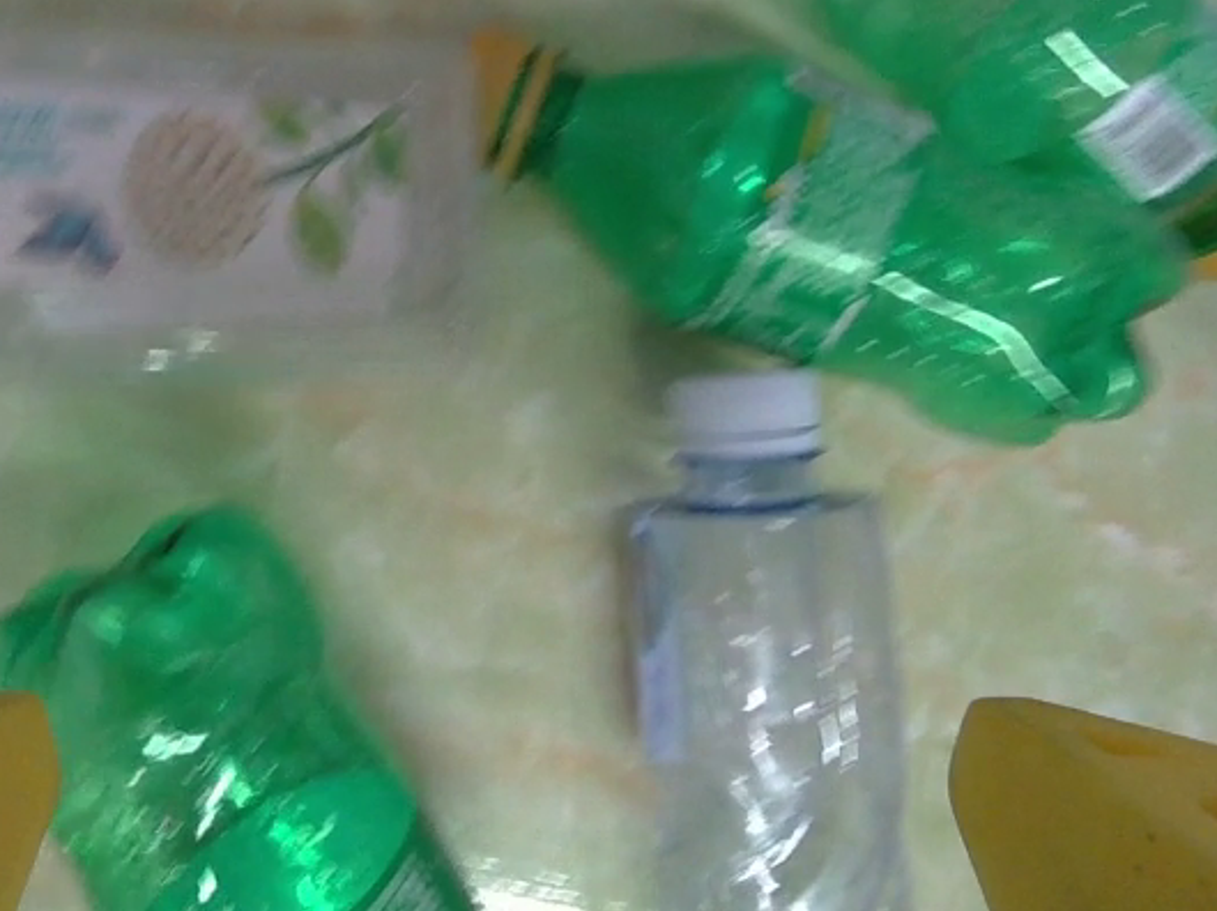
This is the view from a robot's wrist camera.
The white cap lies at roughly 19 centimeters from the camera.
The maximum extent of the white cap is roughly 3 centimeters.
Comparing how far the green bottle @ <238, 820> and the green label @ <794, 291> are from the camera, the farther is the green label.
